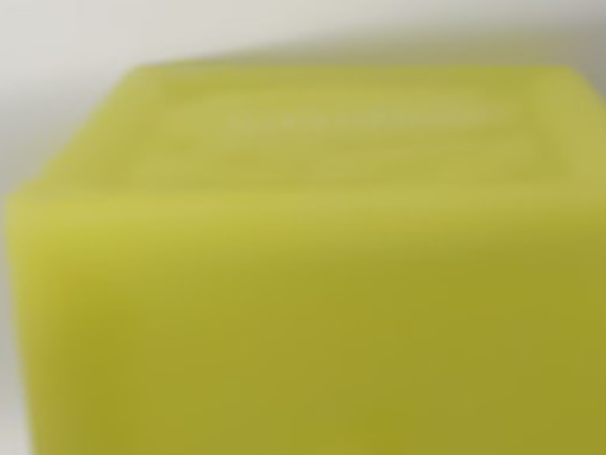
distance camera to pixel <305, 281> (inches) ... 4
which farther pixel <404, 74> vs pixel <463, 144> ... pixel <404, 74>
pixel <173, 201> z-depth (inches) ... 4
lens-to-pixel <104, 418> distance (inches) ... 4
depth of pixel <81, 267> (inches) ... 4
